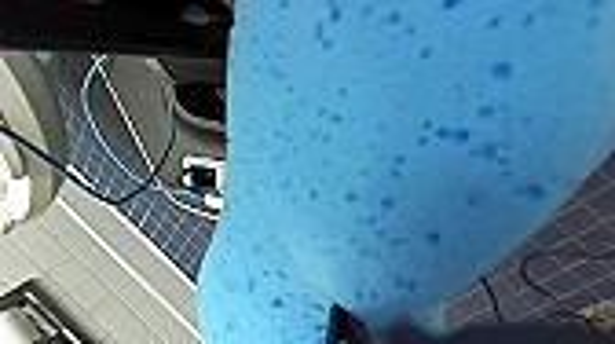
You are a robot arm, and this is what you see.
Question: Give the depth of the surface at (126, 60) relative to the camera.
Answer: 412 millimeters

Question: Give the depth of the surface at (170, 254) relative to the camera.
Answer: 1060 millimeters

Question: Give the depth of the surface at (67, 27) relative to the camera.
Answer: 122 millimeters

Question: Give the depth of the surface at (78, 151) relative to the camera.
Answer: 1054 millimeters

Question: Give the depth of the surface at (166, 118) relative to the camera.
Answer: 410 millimeters

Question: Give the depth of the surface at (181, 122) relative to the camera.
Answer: 401 millimeters

